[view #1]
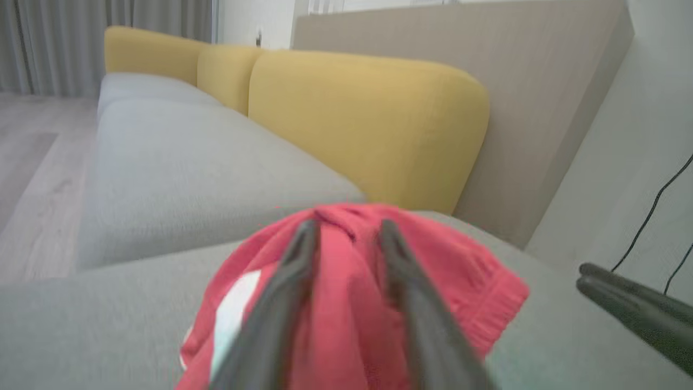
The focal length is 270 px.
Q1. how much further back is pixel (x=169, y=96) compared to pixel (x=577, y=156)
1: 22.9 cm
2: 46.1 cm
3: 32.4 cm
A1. 2: 46.1 cm

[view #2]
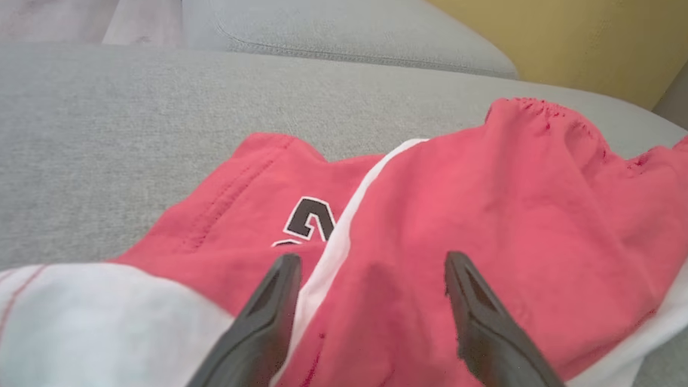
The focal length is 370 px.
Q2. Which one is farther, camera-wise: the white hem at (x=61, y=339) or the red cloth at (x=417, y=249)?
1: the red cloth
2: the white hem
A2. 1: the red cloth

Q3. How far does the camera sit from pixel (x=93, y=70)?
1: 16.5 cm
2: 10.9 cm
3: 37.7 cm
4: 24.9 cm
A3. 4: 24.9 cm

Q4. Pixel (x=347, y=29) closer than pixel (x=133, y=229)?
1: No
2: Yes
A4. 1: No

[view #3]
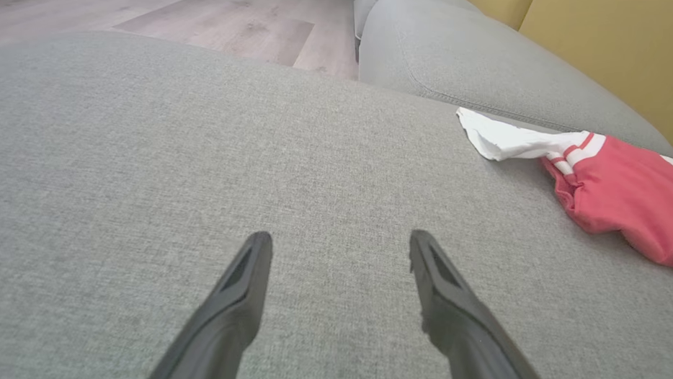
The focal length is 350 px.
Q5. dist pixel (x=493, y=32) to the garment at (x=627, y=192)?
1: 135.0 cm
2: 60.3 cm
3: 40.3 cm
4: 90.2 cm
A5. 4: 90.2 cm

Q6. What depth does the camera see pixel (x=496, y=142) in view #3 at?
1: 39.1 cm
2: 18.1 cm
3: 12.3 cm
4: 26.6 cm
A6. 4: 26.6 cm

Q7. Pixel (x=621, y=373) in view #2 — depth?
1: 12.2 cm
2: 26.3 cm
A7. 1: 12.2 cm

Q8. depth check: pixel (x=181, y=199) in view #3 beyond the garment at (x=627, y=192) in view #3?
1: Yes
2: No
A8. 2: No

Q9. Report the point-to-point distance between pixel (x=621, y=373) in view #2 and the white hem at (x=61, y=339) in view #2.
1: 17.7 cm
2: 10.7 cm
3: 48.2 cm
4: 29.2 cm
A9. 1: 17.7 cm

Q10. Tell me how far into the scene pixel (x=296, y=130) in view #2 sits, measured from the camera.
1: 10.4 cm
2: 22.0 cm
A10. 2: 22.0 cm

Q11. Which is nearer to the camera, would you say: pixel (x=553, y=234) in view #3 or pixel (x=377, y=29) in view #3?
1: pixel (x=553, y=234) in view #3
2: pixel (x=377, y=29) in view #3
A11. 1: pixel (x=553, y=234) in view #3

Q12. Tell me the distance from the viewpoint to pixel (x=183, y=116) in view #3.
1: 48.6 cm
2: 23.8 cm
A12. 2: 23.8 cm

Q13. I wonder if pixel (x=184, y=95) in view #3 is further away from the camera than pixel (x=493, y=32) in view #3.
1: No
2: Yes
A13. 1: No

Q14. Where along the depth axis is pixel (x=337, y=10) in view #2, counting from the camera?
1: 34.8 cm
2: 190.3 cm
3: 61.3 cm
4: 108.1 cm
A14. 3: 61.3 cm

